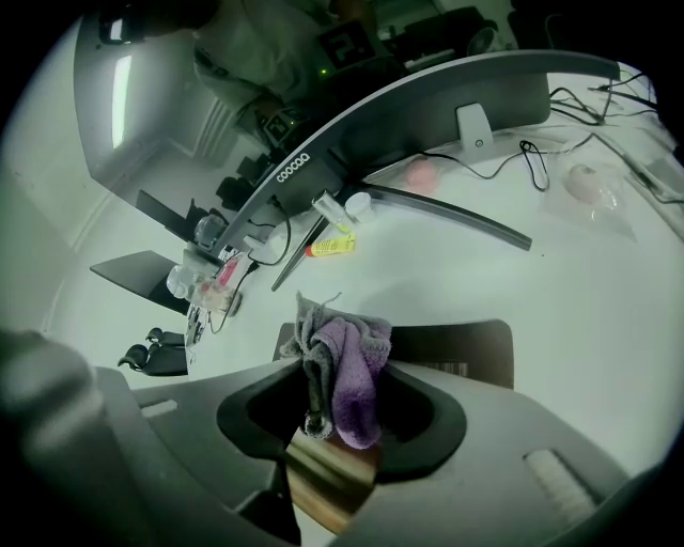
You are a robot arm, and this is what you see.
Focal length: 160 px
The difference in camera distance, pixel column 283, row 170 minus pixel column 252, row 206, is -0.047m.
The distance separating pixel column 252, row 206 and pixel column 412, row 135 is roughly 0.220m.
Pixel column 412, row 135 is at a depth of 0.156m.
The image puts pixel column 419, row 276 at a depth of 0.128m.
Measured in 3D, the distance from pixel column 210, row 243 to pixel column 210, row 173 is 0.286m.
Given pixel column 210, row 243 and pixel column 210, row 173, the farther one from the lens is pixel column 210, row 243.
